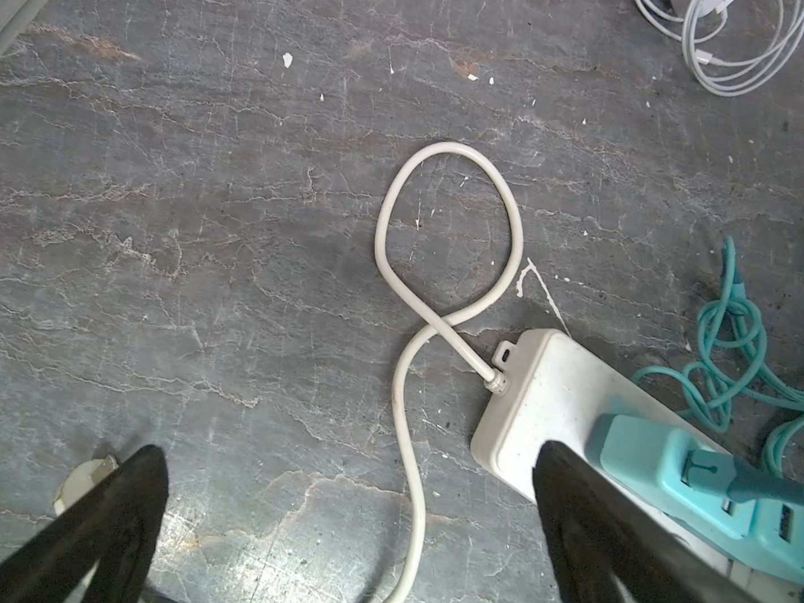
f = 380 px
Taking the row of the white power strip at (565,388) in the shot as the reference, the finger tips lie below it.
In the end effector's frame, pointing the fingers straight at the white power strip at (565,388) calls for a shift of 11.3 cm right and 6.1 cm down.
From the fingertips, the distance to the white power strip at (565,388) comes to 15.4 cm.
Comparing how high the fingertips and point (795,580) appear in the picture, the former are higher.
